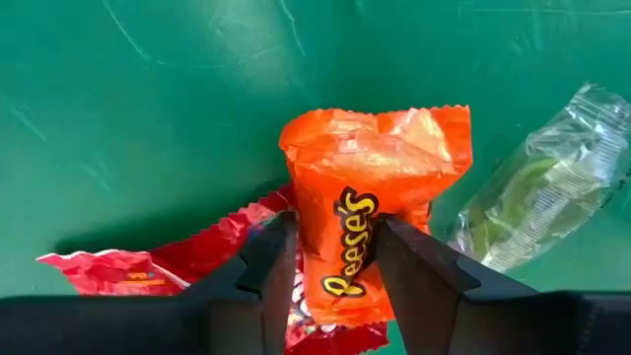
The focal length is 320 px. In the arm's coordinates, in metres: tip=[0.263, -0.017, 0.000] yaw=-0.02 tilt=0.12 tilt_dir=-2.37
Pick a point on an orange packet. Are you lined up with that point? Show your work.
Orange packet: pixel (339, 237)
Where the gripper would land: (344, 231)
Gap right in the picture ≈ -0.002 m
Gap up in the picture ≈ 0.009 m
Picture right, in the arm's axes = (cos(yaw), sin(yaw)) = (cos(-0.02), sin(-0.02)) = (1.000, -0.020)
Picture up, in the arm's axes = (-sin(yaw), cos(yaw)) = (0.020, 1.000)
Move = gap right × picture right + gap up × picture up = -0.002 × (1.000, -0.020) + 0.009 × (0.020, 1.000) = (-0.002, 0.009) m
New position = tip + move = (0.263, -0.017) + (-0.002, 0.009) = (0.261, -0.008) m
Distance to move = √((-0.002)² + 0.009²) = 0.009 m
Lined up (within 0.02 m)? 0.009 < 0.02, so yes
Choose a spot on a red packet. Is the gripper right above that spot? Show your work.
Red packet: pixel (197, 266)
Where the gripper would land: (344, 231)
Gap right in the picture ≈ -0.052 m
Gap up in the picture ≈ -0.014 m
Picture right, in the arm's axes = (cos(yaw), sin(yaw)) = (cos(-0.02), sin(-0.02)) = (1.000, -0.020)
Picture up, in the arm's axes = (-sin(yaw), cos(yaw)) = (0.020, 1.000)
Move = gap right × picture right + gap up × picture up = -0.052 × (1.000, -0.020) + (-0.014) × (0.020, 1.000) = (-0.052, -0.013) m
New position = tip + move = (0.263, -0.017) + (-0.052, -0.013) = (0.211, -0.030) m
Distance to move = √((-0.052)² + (-0.013)²) = 0.054 m
Lined up (within 0.02 m)? 0.054 ≥ 0.02, so no
